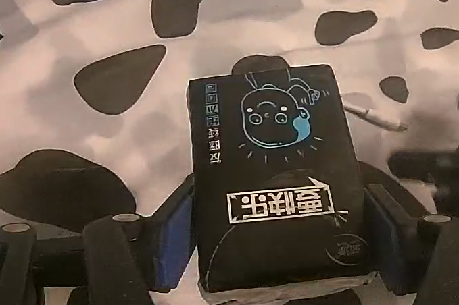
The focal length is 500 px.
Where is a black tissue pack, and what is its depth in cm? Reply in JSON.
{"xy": [278, 188], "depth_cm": 13.4}
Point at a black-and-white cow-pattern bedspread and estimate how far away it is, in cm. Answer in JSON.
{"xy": [7, 60], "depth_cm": 28.0}
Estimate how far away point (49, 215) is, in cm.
23.7
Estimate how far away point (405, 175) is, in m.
0.298
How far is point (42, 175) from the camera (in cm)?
24.8
